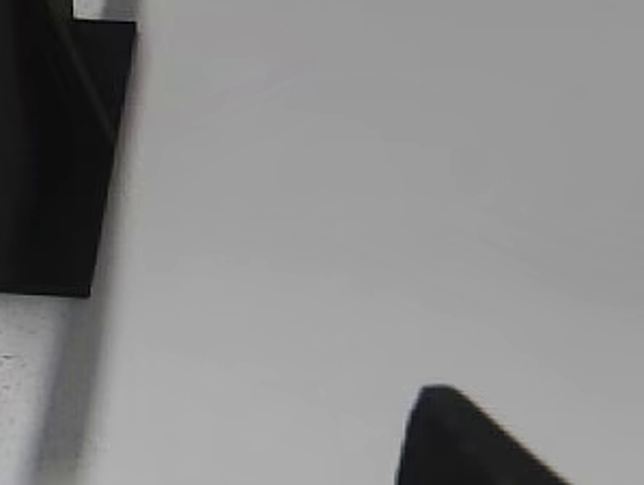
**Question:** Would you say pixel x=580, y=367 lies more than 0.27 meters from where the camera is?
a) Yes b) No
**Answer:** a

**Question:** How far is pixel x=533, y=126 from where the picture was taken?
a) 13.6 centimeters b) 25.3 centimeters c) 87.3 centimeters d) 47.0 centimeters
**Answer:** d

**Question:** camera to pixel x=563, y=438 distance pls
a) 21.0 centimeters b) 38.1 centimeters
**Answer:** b

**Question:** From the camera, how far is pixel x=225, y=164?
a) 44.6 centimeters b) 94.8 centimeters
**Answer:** a

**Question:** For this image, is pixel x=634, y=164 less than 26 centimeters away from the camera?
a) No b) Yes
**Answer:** a

